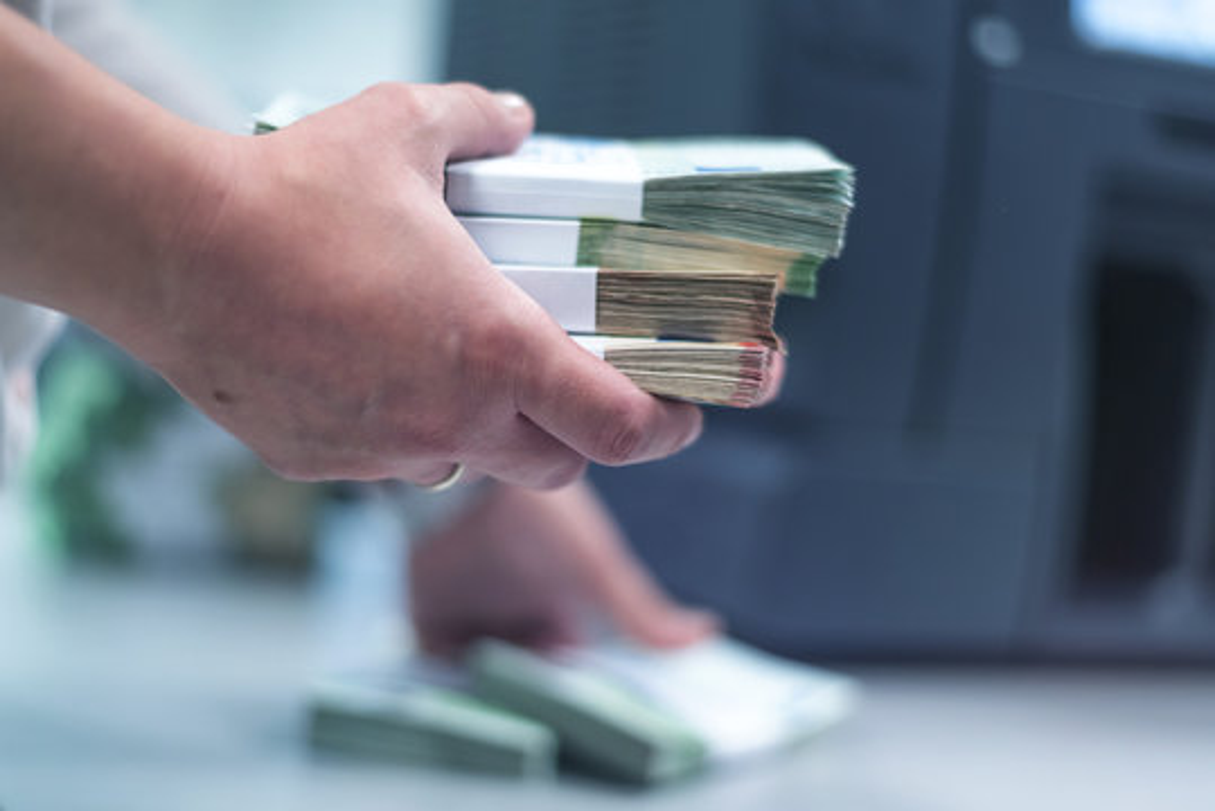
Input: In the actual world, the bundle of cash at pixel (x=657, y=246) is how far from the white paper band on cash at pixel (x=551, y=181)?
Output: My estimate is 0.031 m.
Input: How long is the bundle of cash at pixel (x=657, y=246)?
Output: Roughly 0.143 m.
